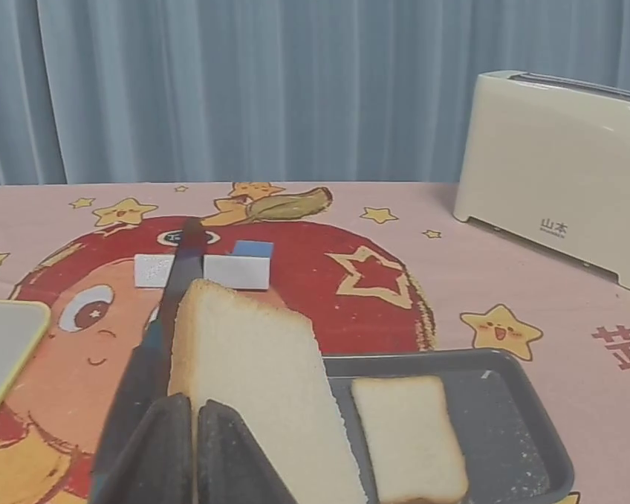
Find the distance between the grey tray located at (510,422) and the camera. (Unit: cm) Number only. 21.7
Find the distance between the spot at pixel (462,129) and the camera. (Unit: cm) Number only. 100.5
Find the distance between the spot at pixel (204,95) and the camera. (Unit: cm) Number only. 89.3
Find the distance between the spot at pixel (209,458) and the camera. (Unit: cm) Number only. 7.1
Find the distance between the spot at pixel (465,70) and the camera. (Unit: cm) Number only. 92.2
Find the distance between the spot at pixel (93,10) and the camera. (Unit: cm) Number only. 75.6
